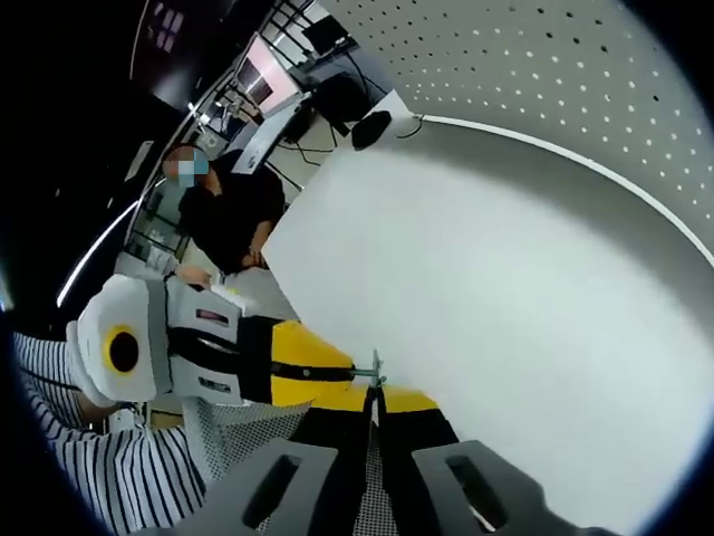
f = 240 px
Q: In the actual world, the spot at (365, 95) is how far from the spot at (459, 144), in cm?
A: 231.8cm.
Q: The spot at (365, 95) — depth, in cm?
A: 190.6cm.
Q: How far from the camera would you say the spot at (307, 132) is, in cm?
A: 288.0cm.
Q: How far from the camera would you say the spot at (341, 293) is, in cm?
A: 30.1cm.
